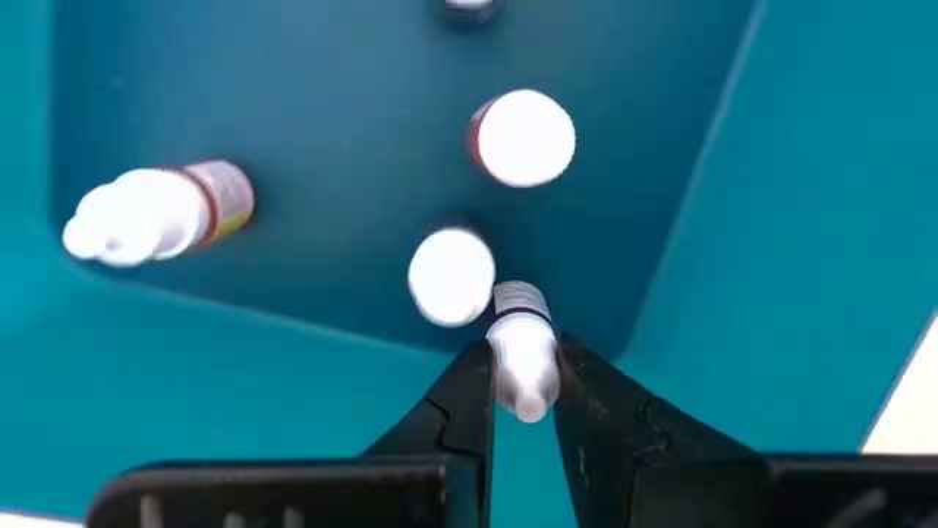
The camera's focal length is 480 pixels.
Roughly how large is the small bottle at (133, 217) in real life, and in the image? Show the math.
True size ≈ 4.2 cm
Edge pixels: (64, 233), (253, 192)
Apparent size = √((253 − 64)² + (233 − 192)²) = 193 px
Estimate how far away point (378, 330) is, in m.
0.135
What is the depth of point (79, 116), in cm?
11.4
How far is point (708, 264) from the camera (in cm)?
12.2
